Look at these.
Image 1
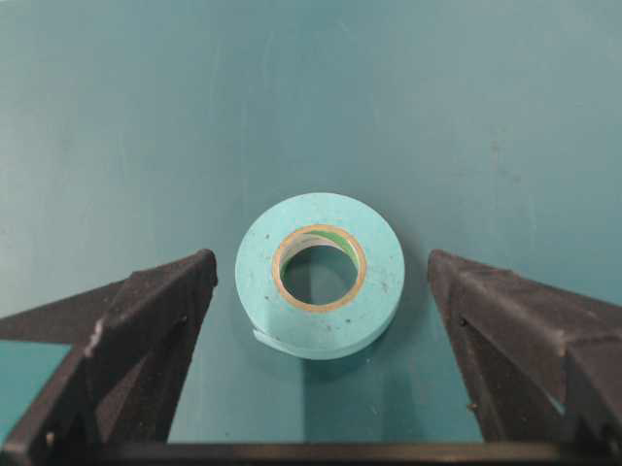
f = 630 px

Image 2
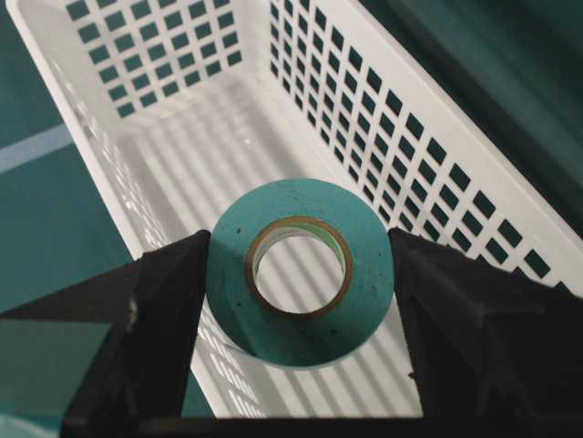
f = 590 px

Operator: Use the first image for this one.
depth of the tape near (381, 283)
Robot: about 193 millimetres
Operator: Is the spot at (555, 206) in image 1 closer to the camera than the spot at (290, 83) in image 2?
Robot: yes
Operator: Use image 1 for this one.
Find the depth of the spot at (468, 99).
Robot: about 234 millimetres
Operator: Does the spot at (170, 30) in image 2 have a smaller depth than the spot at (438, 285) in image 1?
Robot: no
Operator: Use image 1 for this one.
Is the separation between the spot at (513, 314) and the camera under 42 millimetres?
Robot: no
